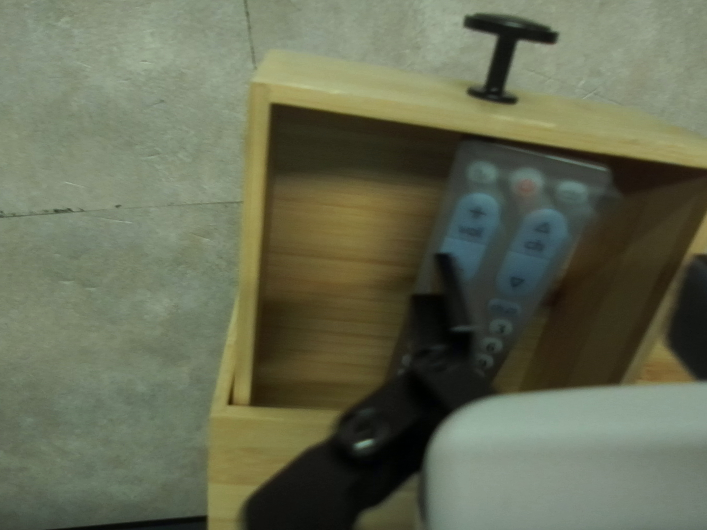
The estimated depth of pixel (346, 51) from the camera is 28.1 centimeters.
Pixel (0, 258) is at a depth of 33.3 centimeters.
The scene depth at pixel (294, 192) is 22.2 centimeters.
The distance of pixel (622, 74) from the black round knob at (501, 59) is about 17.0 centimeters.
The estimated distance from pixel (346, 51) to pixel (196, 463) is 34.7 centimeters.
Seen from the camera, pixel (622, 74) lies at a depth of 29.4 centimeters.
Of pixel (591, 354) and pixel (109, 447), nearest the camera position is pixel (591, 354).
The black round knob at (501, 59) appears at a camera distance of 16.6 centimeters.
